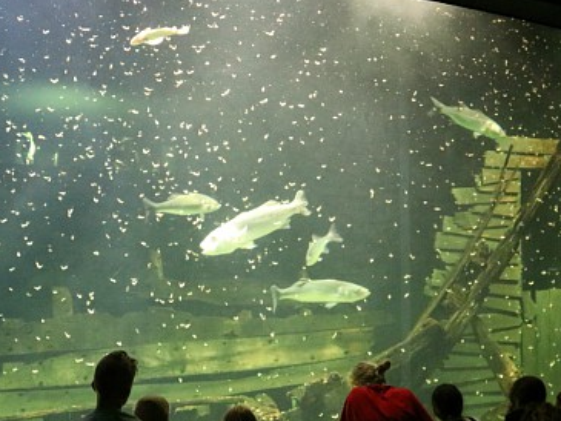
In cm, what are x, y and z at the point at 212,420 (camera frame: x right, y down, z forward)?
(-93, 290, 1080)

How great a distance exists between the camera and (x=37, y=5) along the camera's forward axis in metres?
13.4

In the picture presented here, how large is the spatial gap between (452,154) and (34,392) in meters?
6.28

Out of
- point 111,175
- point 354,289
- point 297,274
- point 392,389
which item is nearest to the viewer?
point 392,389

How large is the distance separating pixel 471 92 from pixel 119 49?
6.01 meters

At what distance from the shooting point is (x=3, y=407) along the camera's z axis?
960cm

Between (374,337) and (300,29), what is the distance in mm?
4844

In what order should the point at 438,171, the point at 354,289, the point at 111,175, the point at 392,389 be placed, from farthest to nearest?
the point at 111,175 → the point at 438,171 → the point at 354,289 → the point at 392,389

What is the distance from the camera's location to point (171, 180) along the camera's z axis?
13.4m

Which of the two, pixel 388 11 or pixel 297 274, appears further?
pixel 297 274

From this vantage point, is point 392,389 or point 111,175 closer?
point 392,389

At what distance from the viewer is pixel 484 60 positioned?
1018 cm

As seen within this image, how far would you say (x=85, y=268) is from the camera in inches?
554

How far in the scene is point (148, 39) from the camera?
8.34 meters

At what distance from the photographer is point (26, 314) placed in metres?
12.1

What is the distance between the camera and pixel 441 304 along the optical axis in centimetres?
1008

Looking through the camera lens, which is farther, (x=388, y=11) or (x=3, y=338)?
(x=388, y=11)

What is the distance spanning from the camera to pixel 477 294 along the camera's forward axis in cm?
1000

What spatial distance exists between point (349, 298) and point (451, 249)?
81.7 inches

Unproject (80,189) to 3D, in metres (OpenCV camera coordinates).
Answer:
(-3.47, -0.36, 13.73)

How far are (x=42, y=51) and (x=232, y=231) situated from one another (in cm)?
821

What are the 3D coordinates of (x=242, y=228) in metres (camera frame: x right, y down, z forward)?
(-0.43, 0.20, 8.80)

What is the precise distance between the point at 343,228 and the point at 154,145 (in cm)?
389
